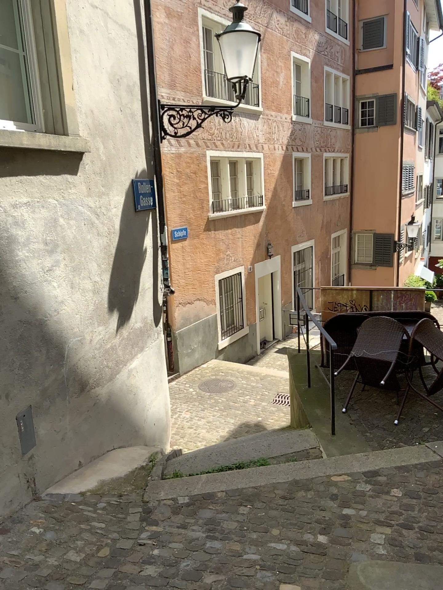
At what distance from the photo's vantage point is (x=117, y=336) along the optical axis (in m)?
4.57

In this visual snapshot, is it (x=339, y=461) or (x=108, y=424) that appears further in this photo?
(x=108, y=424)

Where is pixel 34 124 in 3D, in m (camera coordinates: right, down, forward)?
(-1.33, -1.20, 3.49)

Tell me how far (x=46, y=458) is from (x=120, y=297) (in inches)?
63.8

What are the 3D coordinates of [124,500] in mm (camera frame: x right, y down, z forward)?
(-678, 1436, 3400)

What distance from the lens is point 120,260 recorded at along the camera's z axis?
4559 millimetres

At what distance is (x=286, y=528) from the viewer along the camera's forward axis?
299 centimetres

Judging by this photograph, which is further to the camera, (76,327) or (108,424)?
(108,424)

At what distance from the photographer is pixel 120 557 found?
8.89ft

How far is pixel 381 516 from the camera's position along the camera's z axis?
10.1 feet

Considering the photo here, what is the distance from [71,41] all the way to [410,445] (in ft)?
13.7

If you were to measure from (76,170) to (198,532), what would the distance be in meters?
2.64

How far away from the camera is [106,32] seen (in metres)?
4.20

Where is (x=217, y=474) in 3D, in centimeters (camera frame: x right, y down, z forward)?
(-4, 141, 382)

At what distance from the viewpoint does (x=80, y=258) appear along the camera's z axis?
3869 millimetres

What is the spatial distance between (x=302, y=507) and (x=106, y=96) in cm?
359

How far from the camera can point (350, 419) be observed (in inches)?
189

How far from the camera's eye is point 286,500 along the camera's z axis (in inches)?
131

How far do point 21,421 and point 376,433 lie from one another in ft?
9.76

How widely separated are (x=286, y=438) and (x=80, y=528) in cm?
199
